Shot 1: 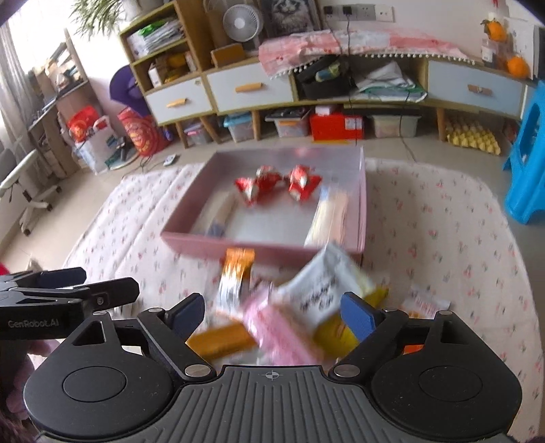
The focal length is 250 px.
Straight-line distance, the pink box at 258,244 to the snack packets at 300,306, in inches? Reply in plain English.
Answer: The distance is about 3.2 in.
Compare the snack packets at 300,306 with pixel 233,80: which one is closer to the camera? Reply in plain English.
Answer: I'd say the snack packets at 300,306.
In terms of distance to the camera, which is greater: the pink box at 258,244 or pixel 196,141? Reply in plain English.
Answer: Farther: pixel 196,141
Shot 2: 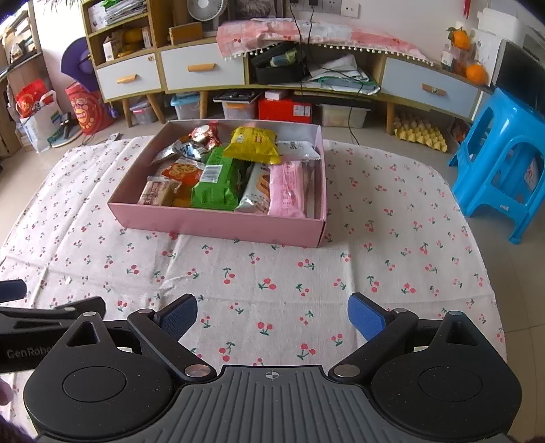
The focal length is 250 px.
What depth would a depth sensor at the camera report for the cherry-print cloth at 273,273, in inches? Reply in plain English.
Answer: Estimated at 10.0 in.
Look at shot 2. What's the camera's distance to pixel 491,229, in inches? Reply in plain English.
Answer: It's 26.8 in away.
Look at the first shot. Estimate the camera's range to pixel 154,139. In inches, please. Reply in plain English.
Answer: Estimated at 52.5 in.
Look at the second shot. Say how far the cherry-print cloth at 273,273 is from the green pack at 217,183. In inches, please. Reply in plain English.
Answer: roughly 4.4 in
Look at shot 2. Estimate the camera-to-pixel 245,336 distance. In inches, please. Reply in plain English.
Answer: 8.4 in.
